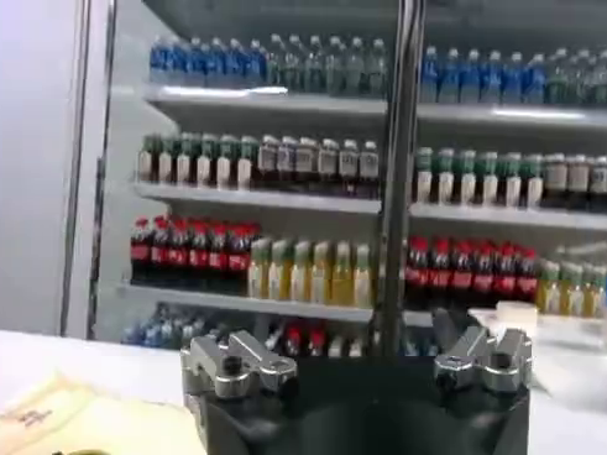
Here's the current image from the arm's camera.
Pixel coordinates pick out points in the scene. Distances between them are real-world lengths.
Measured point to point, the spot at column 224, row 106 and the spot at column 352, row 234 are 2.3 ft apart.
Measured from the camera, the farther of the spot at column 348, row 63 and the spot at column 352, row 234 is the spot at column 352, row 234.
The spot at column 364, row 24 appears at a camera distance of 4.6 ft.
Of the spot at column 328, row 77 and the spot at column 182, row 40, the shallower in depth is the spot at column 328, row 77.
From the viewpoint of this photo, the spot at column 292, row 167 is 4.7 ft away.
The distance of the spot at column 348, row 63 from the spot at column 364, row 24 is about 0.5 ft.
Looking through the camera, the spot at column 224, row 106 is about 4.9 ft away.
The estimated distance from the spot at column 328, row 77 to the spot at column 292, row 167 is 1.1 ft.
